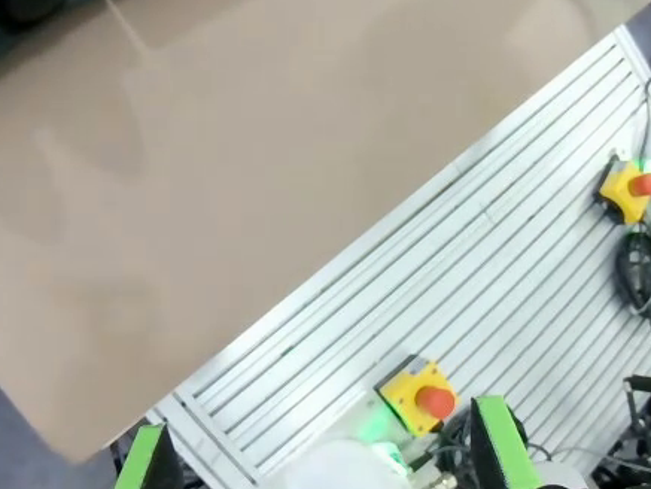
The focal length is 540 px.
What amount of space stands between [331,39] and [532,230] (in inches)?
17.11

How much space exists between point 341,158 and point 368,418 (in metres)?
0.347

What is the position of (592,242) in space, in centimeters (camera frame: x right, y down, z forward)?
(44.2, -0.7, 82.6)

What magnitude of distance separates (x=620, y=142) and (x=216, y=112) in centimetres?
72.1

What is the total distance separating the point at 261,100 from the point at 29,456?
1.210m

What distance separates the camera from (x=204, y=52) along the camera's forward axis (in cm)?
50.6

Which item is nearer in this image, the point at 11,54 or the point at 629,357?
the point at 11,54

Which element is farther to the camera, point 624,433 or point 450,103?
point 624,433

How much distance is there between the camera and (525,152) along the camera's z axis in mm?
786

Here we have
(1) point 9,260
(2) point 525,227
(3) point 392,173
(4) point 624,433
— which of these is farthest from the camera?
(4) point 624,433

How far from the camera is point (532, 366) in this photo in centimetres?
77.8

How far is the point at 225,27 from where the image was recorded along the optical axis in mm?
514

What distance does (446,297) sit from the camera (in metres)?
0.734

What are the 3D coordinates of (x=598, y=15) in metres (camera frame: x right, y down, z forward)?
(0.403, -0.343, 0.685)

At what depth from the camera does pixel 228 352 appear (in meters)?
0.641

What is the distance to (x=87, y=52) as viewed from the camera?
1.539ft

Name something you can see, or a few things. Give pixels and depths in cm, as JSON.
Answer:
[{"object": "slatted base plate", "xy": [507, 276], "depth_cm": 76.7}]

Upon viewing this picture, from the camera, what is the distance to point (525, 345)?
77.4 cm
